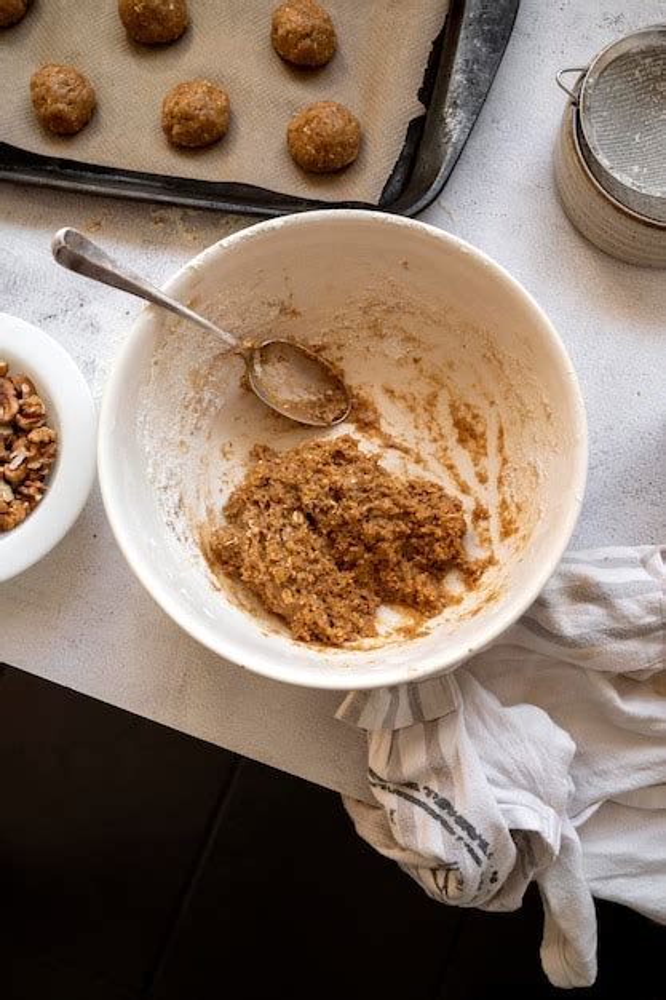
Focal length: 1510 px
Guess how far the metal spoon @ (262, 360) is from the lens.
81.7 centimeters
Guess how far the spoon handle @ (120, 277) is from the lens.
72.8 centimeters
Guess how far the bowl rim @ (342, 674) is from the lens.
72.8 centimeters
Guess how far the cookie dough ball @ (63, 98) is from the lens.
85.0 centimeters
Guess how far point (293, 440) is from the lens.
83.6 centimeters
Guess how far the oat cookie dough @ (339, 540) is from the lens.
79.2 centimeters
